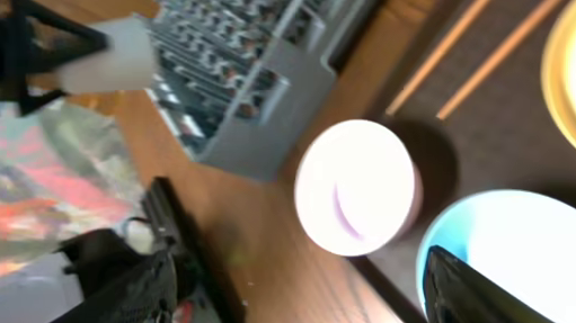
more distant: the spot at pixel (407, 115) or the spot at pixel (529, 69) ... spot at pixel (407, 115)
distance from the spot at pixel (166, 313) to the spot at pixel (175, 146) (centimetres) ... 58
the spot at pixel (322, 294) camera distance (centimetres) ... 37
the spot at pixel (175, 146) distance from viewpoint (centimetres) ... 64
depth of the spot at pixel (192, 18) (centimetres) ... 66
the spot at pixel (166, 313) camera distance (centimetres) ... 9
